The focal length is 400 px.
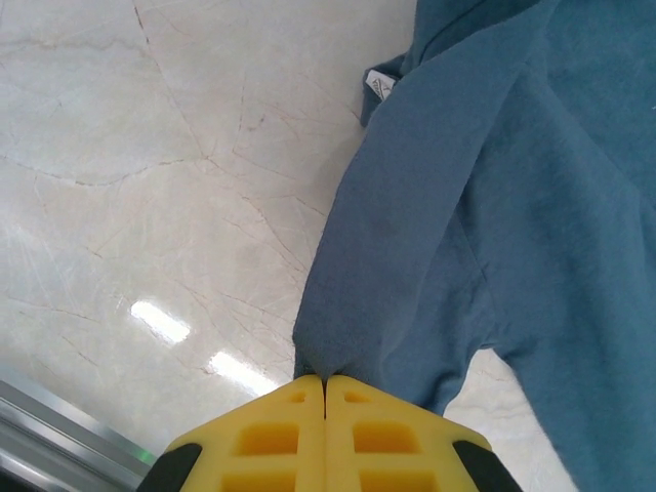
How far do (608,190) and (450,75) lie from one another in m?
0.108

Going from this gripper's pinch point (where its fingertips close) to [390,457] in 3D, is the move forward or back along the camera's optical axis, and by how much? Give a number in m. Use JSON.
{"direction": "back", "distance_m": 0.033}

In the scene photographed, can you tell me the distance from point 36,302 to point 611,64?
0.323 metres

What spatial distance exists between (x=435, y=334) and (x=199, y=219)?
0.459 ft

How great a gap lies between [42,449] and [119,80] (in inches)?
8.15

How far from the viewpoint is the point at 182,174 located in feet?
0.666

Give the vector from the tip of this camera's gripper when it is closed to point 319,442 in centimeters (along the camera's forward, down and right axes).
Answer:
(-3.0, -0.4, -0.1)

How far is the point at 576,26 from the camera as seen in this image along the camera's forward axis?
8.04 inches

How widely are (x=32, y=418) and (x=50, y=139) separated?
15.5cm

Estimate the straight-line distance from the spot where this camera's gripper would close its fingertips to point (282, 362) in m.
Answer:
0.130

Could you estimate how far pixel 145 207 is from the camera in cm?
20.3

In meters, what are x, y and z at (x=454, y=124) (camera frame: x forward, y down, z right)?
(0.175, -0.054, 0.058)

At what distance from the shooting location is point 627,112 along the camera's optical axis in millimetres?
213

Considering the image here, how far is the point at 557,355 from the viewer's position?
0.226m

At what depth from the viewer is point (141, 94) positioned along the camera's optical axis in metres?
0.197

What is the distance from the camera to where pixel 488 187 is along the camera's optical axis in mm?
208

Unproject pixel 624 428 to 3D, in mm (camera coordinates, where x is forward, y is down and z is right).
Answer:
(225, 102, 171)

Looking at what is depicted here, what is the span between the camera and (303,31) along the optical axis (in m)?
0.201

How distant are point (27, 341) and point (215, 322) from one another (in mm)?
96

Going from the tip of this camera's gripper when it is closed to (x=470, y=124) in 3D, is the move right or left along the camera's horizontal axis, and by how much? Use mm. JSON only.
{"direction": "right", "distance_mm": 66}

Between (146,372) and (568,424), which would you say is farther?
(568,424)

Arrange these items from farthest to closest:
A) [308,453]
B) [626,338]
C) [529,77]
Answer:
[626,338], [529,77], [308,453]

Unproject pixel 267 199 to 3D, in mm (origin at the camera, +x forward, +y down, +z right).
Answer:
(208, -25, -28)

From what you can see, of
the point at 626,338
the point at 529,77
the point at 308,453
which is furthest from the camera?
the point at 626,338

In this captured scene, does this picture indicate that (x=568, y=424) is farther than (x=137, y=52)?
Yes

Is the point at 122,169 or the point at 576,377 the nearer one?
the point at 122,169

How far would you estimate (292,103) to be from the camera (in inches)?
8.03
